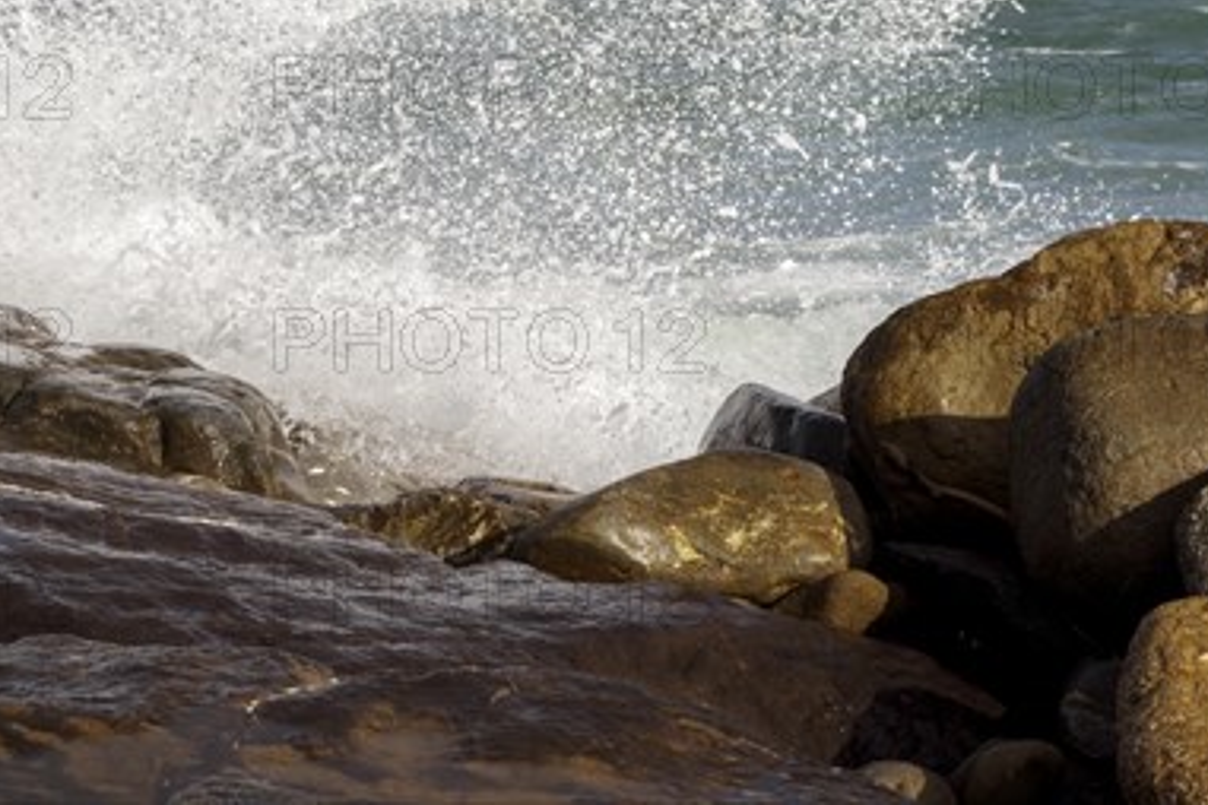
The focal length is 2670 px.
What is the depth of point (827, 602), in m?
5.875
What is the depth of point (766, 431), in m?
6.996
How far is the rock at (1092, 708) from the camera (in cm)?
518.0
